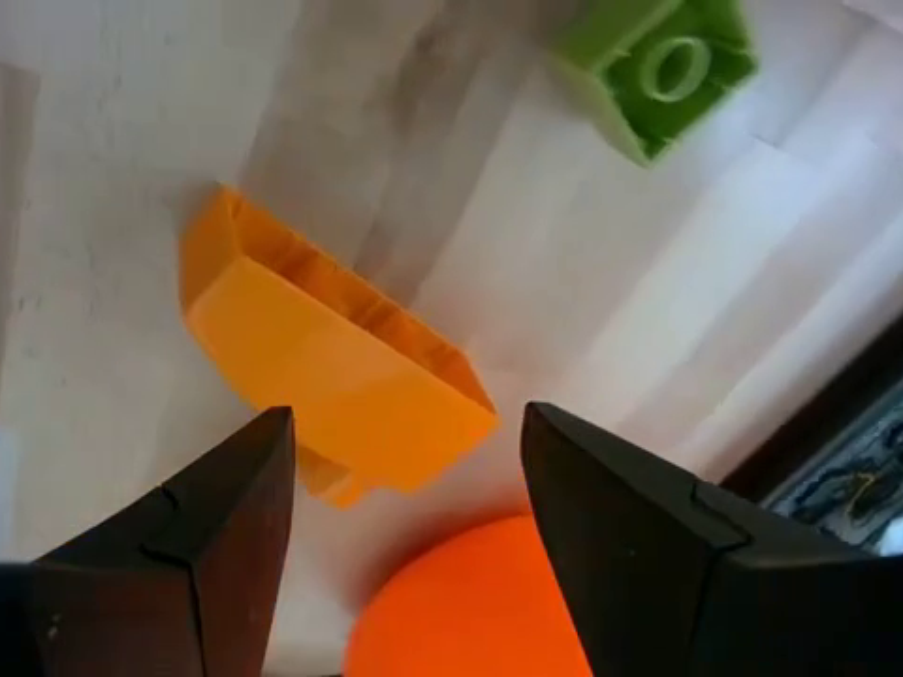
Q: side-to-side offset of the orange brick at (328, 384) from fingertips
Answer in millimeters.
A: left 19 mm
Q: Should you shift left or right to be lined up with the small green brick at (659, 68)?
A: right
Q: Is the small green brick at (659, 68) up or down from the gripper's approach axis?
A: up
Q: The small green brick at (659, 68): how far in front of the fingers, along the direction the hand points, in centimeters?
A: about 4.7 cm
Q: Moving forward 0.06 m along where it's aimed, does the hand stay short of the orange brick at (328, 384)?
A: no
